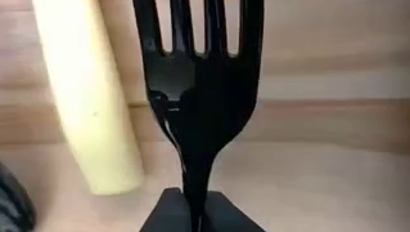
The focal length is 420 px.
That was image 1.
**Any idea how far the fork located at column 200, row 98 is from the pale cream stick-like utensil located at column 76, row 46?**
41 millimeters

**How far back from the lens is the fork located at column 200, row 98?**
94 millimeters

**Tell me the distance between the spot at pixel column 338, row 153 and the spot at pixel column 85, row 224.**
89 millimeters

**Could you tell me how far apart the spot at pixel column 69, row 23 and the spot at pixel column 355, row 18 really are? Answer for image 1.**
72 millimeters

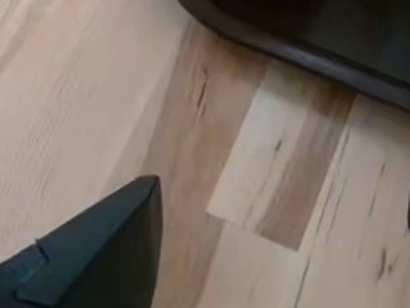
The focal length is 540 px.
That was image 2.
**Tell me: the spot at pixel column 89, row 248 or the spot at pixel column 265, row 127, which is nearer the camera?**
The spot at pixel column 89, row 248

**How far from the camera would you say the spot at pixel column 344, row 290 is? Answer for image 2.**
236 millimeters

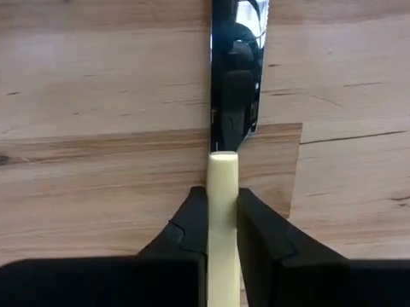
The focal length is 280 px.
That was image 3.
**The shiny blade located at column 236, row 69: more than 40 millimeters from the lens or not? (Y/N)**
Y

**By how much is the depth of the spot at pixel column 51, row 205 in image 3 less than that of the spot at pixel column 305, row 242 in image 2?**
141 millimeters

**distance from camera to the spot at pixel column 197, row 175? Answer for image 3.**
96 millimeters

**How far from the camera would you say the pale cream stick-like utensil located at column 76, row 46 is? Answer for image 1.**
111 millimeters

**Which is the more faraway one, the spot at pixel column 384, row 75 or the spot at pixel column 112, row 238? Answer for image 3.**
The spot at pixel column 112, row 238

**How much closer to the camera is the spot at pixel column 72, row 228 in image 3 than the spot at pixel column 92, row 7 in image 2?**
154 millimeters

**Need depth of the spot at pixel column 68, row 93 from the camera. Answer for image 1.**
116 millimeters

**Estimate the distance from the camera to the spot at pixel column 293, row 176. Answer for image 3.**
96 millimeters

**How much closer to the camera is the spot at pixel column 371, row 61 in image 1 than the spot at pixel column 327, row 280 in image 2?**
131 millimeters

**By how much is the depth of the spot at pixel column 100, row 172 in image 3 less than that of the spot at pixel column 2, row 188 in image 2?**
147 millimeters

